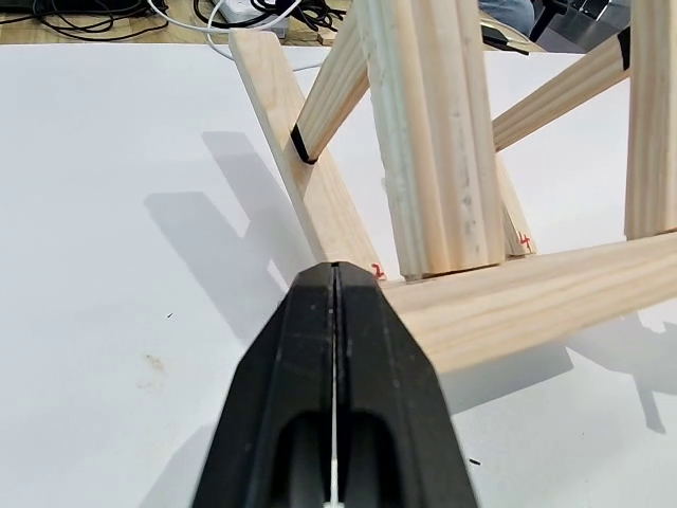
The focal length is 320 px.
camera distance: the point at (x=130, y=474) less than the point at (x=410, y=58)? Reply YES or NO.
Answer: NO
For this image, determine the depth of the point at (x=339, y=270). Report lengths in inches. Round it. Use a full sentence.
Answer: Seen from the camera, the point at (x=339, y=270) lies at a depth of 3 in.
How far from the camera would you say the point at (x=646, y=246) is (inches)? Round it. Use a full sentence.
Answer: From the lens, the point at (x=646, y=246) is about 5 in away.
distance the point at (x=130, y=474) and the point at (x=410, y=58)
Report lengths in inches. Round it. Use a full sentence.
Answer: The distance separating the point at (x=130, y=474) and the point at (x=410, y=58) is roughly 9 in.
